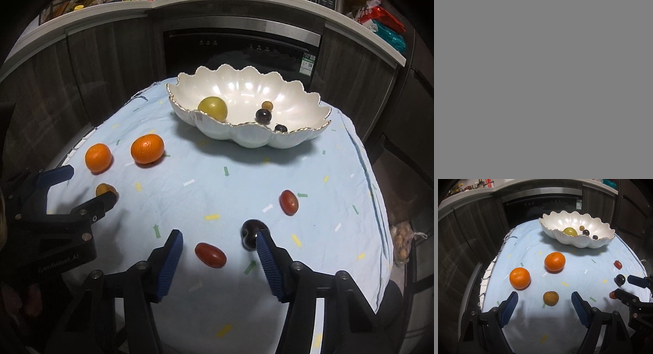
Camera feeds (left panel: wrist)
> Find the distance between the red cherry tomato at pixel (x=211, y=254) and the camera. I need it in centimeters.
It's roughly 13.5 cm from the lens.
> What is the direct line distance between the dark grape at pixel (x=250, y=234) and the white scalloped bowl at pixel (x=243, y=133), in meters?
Roughly 0.106 m in a straight line.
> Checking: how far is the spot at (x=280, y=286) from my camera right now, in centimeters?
Estimated at 6.5 cm.
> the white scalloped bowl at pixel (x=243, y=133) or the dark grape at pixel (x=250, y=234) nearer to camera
The dark grape is nearer the lens.
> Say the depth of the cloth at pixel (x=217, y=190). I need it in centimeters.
Around 19.2 cm.
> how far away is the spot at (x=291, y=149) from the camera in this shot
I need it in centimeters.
The camera is 24.2 cm from the spot at (x=291, y=149).
